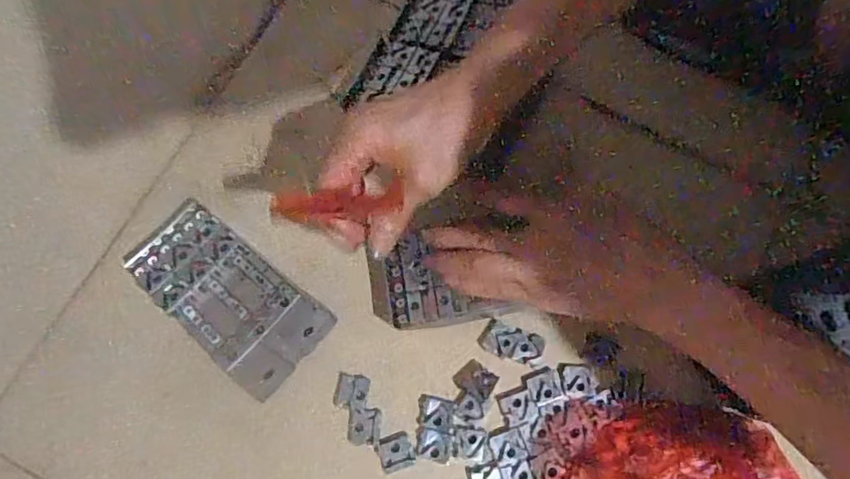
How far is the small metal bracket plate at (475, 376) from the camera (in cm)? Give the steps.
Endpoints: (456, 371), (490, 396)
Real size ≈ 3.3 cm
Size in the image = √((490 − 456)² + (396 − 371)²) = 42 px
Focal length ≈ 580 px
Distance from the camera = focal length × real size / size in the image = 580 × 3.3 / 42 = 45.6 cm
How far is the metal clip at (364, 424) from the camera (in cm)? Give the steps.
Endpoints: (364, 407), (364, 445)
Real size ≈ 2.9 cm
Size in the image = 445 − 407 = 38 px
Distance from the camera = focal length × real size / size in the image = 580 × 2.9 / 38 = 44.3 cm
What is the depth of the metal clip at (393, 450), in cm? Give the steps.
Endpoints: (379, 459), (414, 446)
Real size ≈ 2.8 cm
Size in the image = √((414 − 379)² + (459 − 446)²) = 37 px
Distance from the camera = focal length × real size / size in the image = 580 × 2.8 / 37 = 43.9 cm
